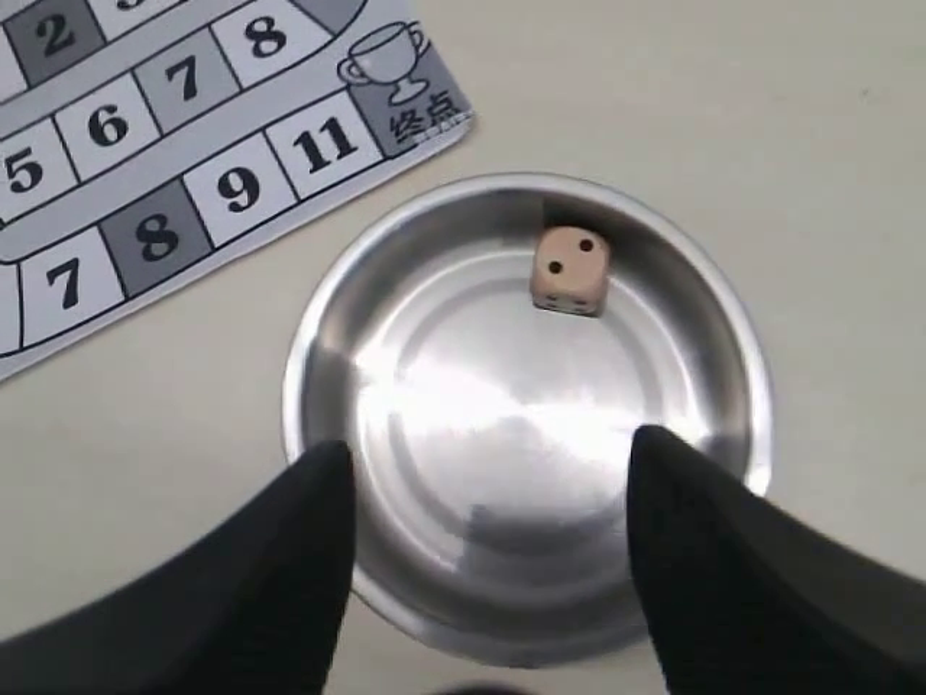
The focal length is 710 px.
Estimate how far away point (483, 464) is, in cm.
29.8
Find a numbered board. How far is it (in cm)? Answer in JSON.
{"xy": [175, 188], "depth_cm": 34.9}
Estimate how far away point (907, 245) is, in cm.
30.1
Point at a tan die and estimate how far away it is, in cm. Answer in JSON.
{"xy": [572, 270], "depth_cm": 28.3}
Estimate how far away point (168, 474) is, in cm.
31.5
